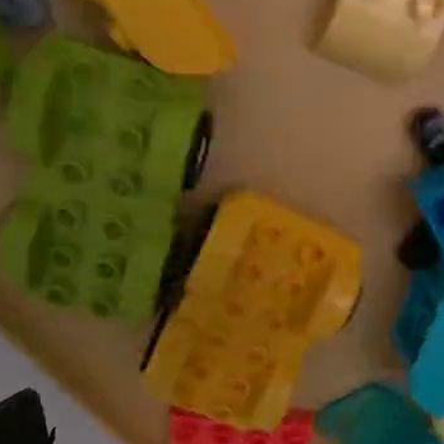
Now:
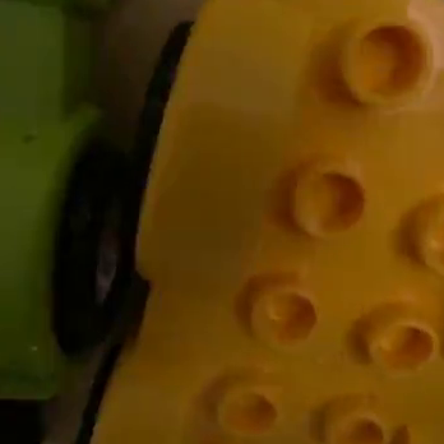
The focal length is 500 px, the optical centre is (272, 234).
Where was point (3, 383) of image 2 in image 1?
[130, 321]
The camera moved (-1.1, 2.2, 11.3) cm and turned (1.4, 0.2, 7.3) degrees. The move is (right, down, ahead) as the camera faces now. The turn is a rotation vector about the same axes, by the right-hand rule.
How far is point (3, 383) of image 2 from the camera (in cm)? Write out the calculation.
Match in image 1: (130, 321)
Lens distortion: small
Without the rotation = (130, 321) rotated by (-1.4, -0.2, -7.3) degrees = (140, 351)
Disparity in x = 140 − 3 = 137 px
Pixels from centre = 140 − 272 = -132 px
Depth = (focal length × move right − pixels from centre × move ahead) / disparity = (500 × (-1.1) − (-132) × 11.3) / 137 = (-550 − (-1491.6)) / 137 = 941.6 / 137 = 6.9 cm
